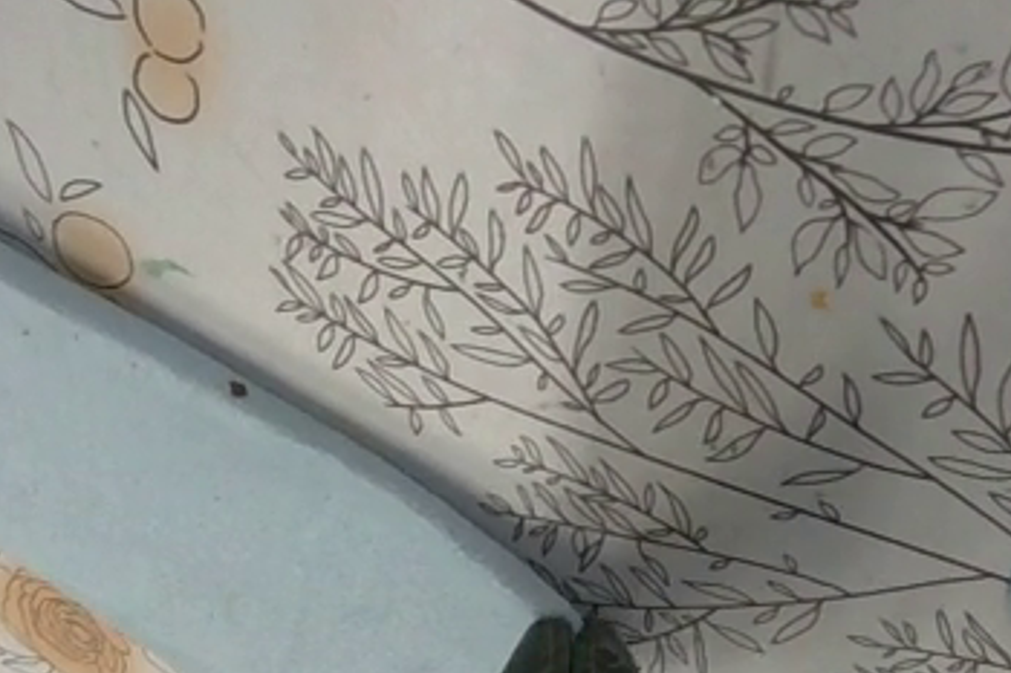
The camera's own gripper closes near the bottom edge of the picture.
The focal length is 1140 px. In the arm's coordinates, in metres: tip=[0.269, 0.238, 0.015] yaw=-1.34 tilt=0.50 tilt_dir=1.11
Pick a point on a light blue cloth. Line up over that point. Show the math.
Light blue cloth: at (44, 423)
Spot straight below the gripper: (585, 625)
Gap right in the image ≈ -0.085 m
Gap up in the image ≈ 0.017 m
Image right, in the arm's axes = (cos(yaw), sin(yaw)) = (cos(-1.34), sin(-1.34)) = (0.229, -0.973)
Image up, in the arm's axes = (-sin(yaw), cos(yaw)) = (0.973, 0.229)
Move = gap right × image right + gap up × image up = -0.085 × (0.229, -0.973) + 0.017 × (0.973, 0.229) = (-0.003, 0.087) m
Target = tip + move = (0.269, 0.238) + (-0.003, 0.087) = (0.266, 0.325) m
Distance to move = √((-0.003)² + 0.087²) = 0.087 m
Already lined up (within 0.02 m)? 0.087 ≥ 0.02, so no
